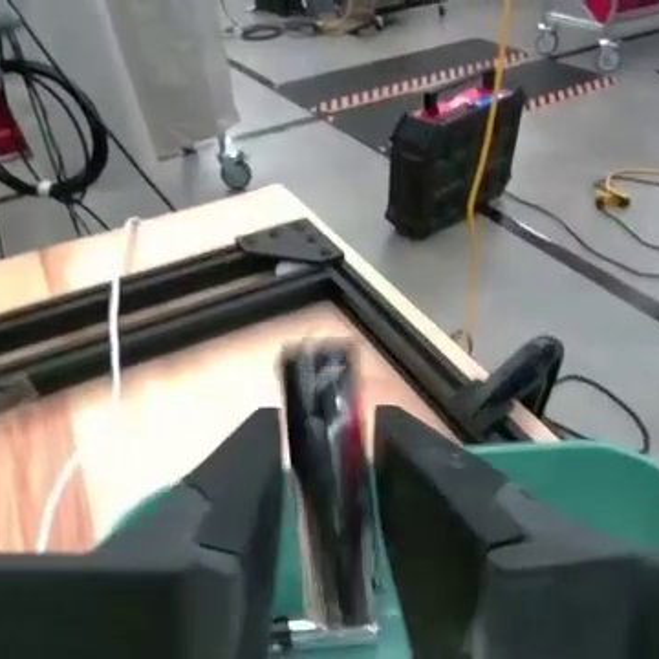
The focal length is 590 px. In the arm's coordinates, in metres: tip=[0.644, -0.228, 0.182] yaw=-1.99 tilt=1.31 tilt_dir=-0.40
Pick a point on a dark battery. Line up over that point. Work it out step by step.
Dark battery: at (324, 396)
Spot straight below the gripper: (323, 431)
Gap right in the picture ≈ 0.001 m
Gap up in the picture ≈ -0.004 m
Picture right, in the arm's axes = (cos(yaw), sin(yaw)) = (cos(-1.99), sin(-1.99)) = (-0.407, -0.913)
Picture up, in the arm's axes = (-sin(yaw), cos(yaw)) = (0.913, -0.407)
Move = gap right · picture right + gap up · picture up = 0.001 · (-0.407, -0.913) + (-0.004) · (0.913, -0.407) = (-0.004, 0.001) m
Goal = tip + move = (0.644, -0.228) + (-0.004, 0.001) = (0.640, -0.227) m
Length of the move = √((-0.004)² + 0.001²) = 0.004 m
Lined up before the move (within 0.02 m)? 0.004 < 0.02, so yes
